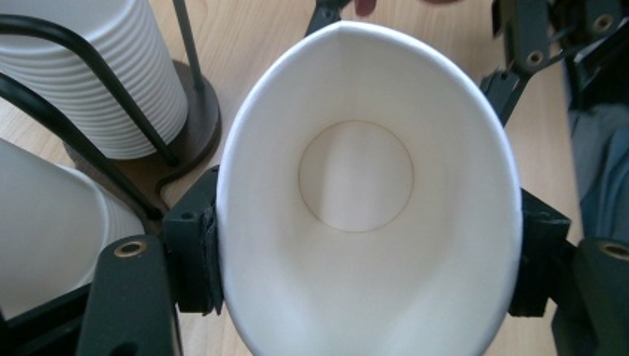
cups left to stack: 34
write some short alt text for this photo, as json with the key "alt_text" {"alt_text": "looking down into an empty white paper cup between black gripper jaws, above a light wood table"}
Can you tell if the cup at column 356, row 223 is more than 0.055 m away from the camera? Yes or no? Yes.
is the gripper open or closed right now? open, with its jaws spread wide
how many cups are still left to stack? 34 cups
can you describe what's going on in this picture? the camera looks straight down into an empty white paper cup that sits between the black jaws of a gripper. on the left there's a stack of ridged white cups in a dark holder with curved bars, plus another white cup in front. it's all on a light wood-grain surface, with a bit of blue fabric off to the right.
